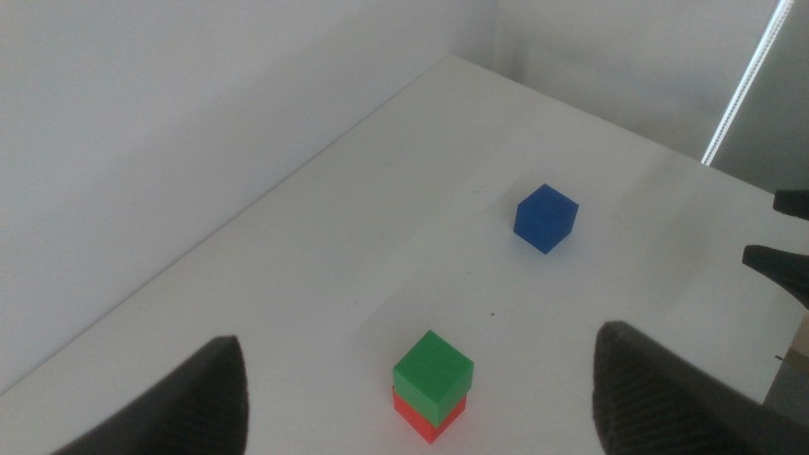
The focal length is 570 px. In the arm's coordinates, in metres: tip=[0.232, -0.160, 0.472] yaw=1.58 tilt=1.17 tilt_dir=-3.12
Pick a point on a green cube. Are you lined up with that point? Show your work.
Green cube: at (434, 368)
Spot straight below the gripper: below the image
Gap right in the image ≈ -0.004 m
Gap up in the image ≈ 0.195 m
Image right, in the arm's axes = (cos(yaw), sin(yaw)) = (cos(1.58), sin(1.58)) = (-0.009, 1.000)
Image up, in the arm's axes = (-sin(yaw), cos(yaw)) = (-1.000, -0.009)
Move = gap right * image right + gap up * image up = -0.004 * (-0.009, 1.000) + 0.195 * (-1.000, -0.009) = (-0.195, -0.006) m
Target = tip + move = (0.232, -0.160) + (-0.195, -0.006) = (0.037, -0.166) m
Length of the move = sqrt((-0.195)^2 + (-0.006)^2) = 0.195 m
Lined up (within 0.02 m)? 0.195 >= 0.02, so no
